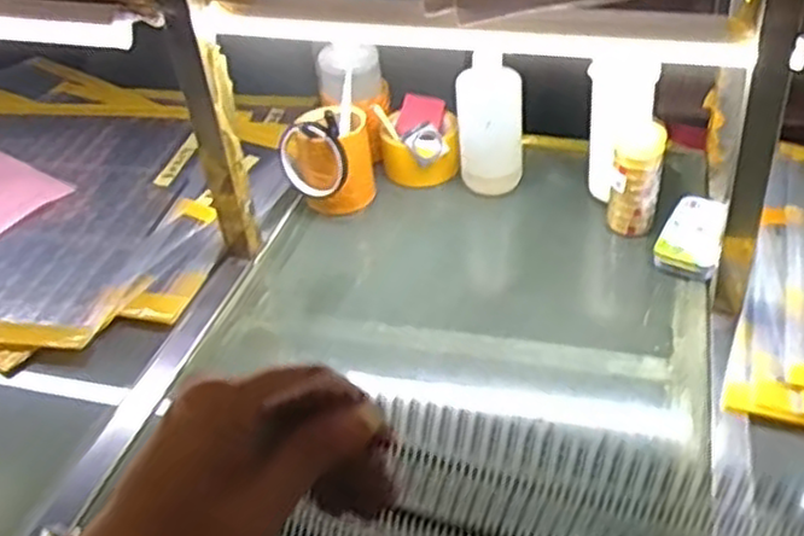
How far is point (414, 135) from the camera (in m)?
0.94
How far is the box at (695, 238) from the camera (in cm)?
85.7
